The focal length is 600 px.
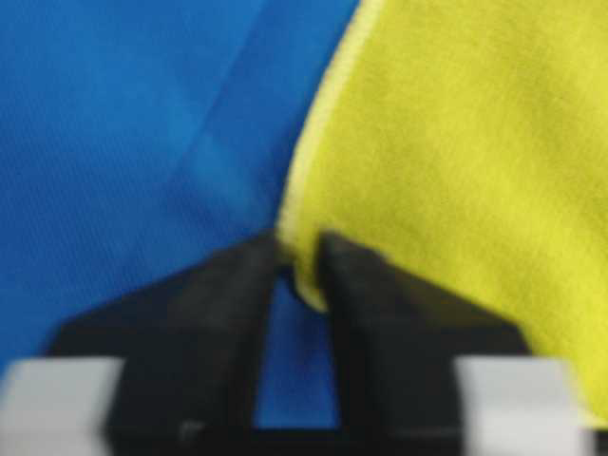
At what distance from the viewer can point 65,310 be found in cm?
16.9

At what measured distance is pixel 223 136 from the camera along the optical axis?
172 millimetres

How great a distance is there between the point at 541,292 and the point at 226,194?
9.1 cm

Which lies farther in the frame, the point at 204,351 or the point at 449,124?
the point at 449,124

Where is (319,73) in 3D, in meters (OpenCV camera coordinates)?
(0.008, -0.043, 0.174)

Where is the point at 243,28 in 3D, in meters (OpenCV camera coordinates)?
(-0.014, -0.056, 0.173)

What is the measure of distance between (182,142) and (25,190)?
0.151ft

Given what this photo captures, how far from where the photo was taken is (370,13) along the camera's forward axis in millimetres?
175

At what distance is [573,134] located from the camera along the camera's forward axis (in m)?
0.168

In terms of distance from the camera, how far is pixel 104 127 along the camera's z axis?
17.1cm

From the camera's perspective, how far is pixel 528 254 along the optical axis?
0.166 meters

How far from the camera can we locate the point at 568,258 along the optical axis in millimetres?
165

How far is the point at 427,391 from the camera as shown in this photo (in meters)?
0.087

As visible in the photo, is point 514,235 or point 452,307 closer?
point 452,307

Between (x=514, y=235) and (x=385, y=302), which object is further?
(x=514, y=235)

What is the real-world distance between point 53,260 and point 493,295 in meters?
0.123

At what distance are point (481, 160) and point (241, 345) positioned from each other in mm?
96

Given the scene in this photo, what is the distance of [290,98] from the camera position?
0.173 metres

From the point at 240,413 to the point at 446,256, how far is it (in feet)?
0.259

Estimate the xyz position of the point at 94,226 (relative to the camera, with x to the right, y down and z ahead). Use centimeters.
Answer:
(-5.6, 0.1, 16.9)

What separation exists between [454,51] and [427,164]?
3.5 centimetres
